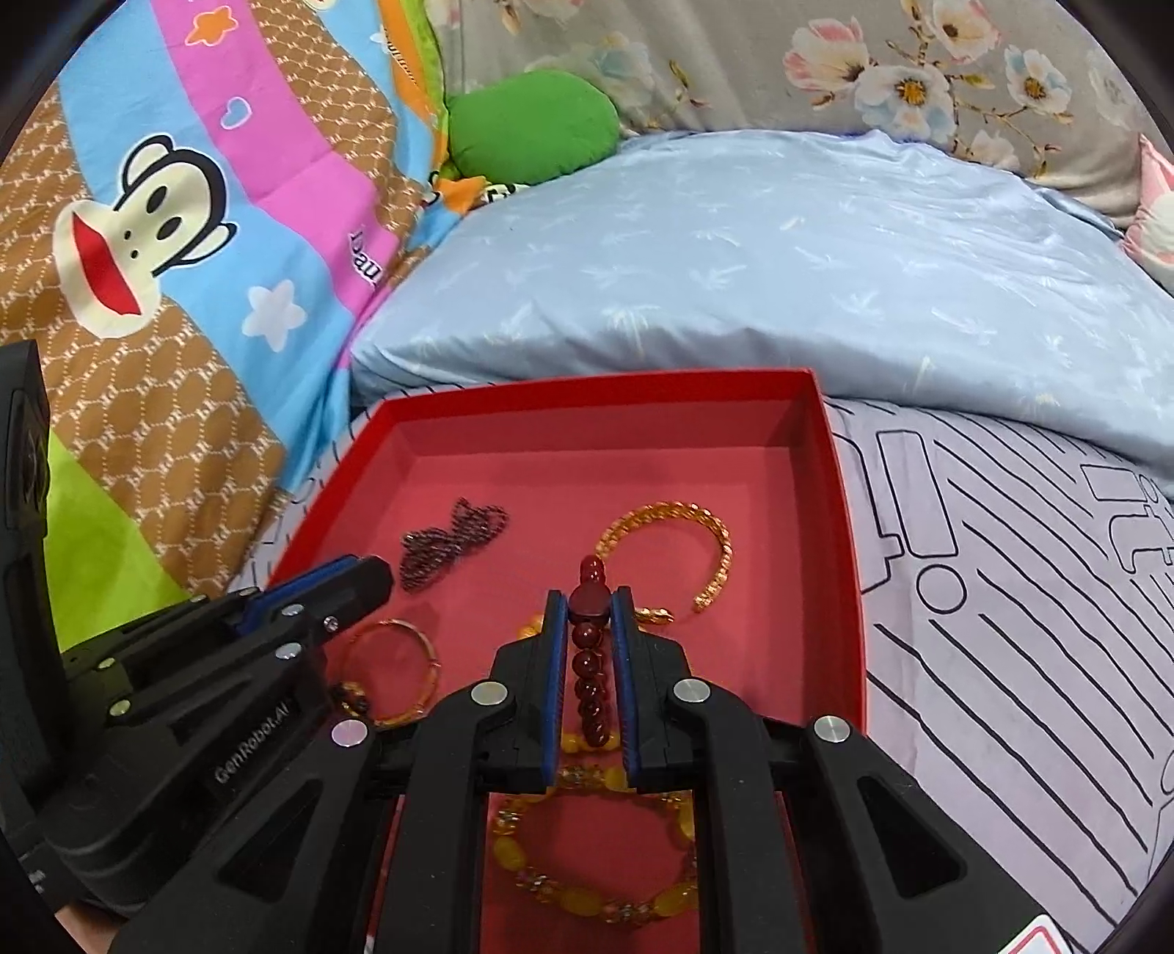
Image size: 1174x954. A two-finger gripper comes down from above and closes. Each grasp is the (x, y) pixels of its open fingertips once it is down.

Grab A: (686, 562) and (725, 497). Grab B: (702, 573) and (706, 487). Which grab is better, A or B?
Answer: A

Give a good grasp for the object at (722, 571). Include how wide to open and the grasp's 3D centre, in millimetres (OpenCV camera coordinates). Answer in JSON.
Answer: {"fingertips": [[676, 567], [729, 491]], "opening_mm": 47, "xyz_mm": [51, 14, 194]}

